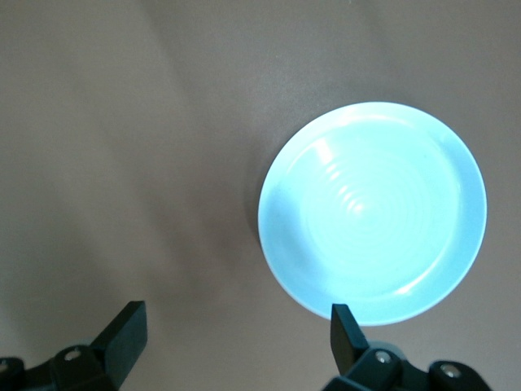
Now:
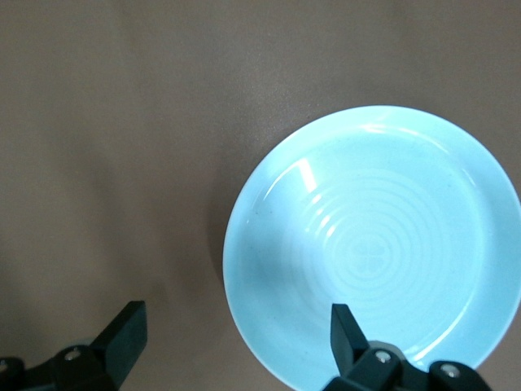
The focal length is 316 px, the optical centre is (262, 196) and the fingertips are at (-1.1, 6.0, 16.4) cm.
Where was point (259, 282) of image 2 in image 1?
[285, 240]
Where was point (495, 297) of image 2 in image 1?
[465, 238]
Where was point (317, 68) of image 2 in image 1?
[314, 77]
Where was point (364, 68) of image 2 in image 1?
[351, 73]
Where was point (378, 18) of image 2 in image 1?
[357, 31]
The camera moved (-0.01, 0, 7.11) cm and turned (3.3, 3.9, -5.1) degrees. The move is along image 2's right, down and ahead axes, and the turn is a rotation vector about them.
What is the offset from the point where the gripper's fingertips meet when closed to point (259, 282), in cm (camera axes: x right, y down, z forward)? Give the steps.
Same point in image 1: (285, 240)
Lens distortion: small
Corrected for the turn = (285, 240) rotated by (-3.3, -3.9, 5.1) degrees = (259, 260)
Shift in y = 260 − 282 = -22 px
Pixels from centre = 260 − 196 = 64 px
Depth = (focal length × move down − pixels from centre × move ahead) ÷ shift = (316 × 0 − 64 × 7.11) ÷ (-22) = (0 − 455.04) ÷ (-22) = -455.04 ÷ (-22) = 20.7 cm
Right of the camera = (x − centre x) × depth ÷ focal length = (259 − 262) × 20.7 ÷ 316 = -0.2 cm
Down from the camera = (y − centre y) × depth ÷ focal length = (282 − 196) × 20.7 ÷ 316 = 5.6 cm
Offset = (right, down, depth) − fingertips = (-0.2, 5.6, 20.7) − (-1.1, 6.0, 16.4) = (0.9, -0.4, 4.3) cm
Between the fingers? no
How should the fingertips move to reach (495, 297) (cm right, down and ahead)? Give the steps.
Same point in image 1: (465, 238)
Lens distortion: small
Corrected for the turn = (465, 238) rotated by (-3.3, -3.9, 5.1) degrees = (433, 271)
Shift in x = 433 − 495 = -62 px
Pixels from centre = 433 − 262 = 171 px
Depth = (focal length × move right − pixels from centre × move ahead) ÷ shift = (316 × (-0.01) − 171 × 7.11) ÷ (-62) = (-3.16 − 1215.81) ÷ (-62) = -1218.97 ÷ (-62) = 19.7 cm
Right of the camera ≈ 14.7 cm
Down from the camera ≈ 6.4 cm
Offset = (right, down, depth) − fingertips = (14.7, 6.4, 19.7) − (-1.1, 6.0, 16.4) = (15.8, 0.4, 3.3) cm
Between the fingers? no
